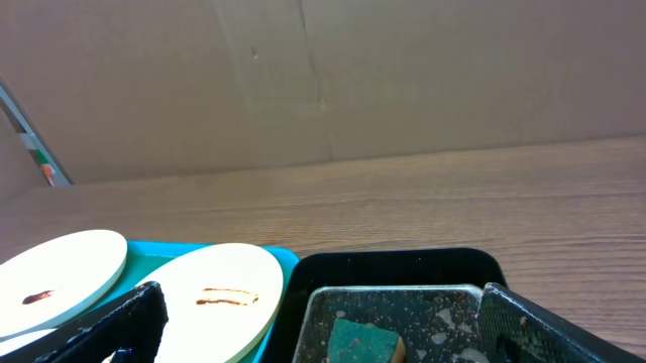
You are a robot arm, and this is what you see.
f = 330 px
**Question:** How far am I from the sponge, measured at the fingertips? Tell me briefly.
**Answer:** From the fingertips, the distance to the sponge comes to 183 millimetres.

